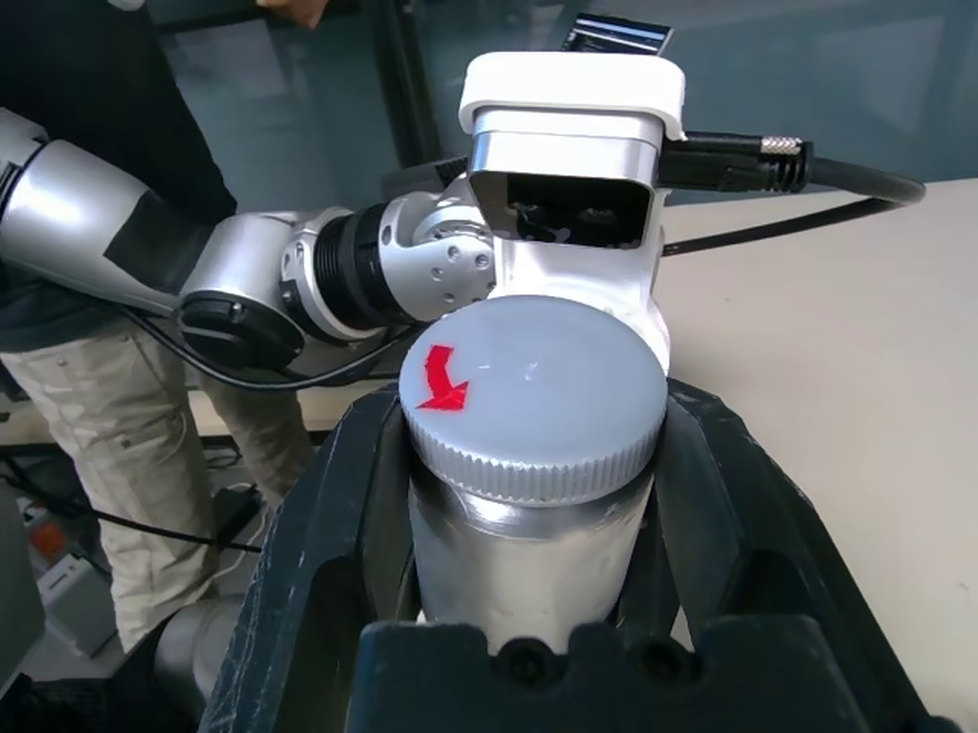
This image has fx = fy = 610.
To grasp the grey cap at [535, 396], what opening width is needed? I'd say 4.9 centimetres.
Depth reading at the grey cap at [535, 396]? Its depth is about 11.4 centimetres.
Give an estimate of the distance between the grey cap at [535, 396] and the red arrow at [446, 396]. My estimate is 1.7 centimetres.
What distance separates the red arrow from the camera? About 11.4 centimetres from the camera.
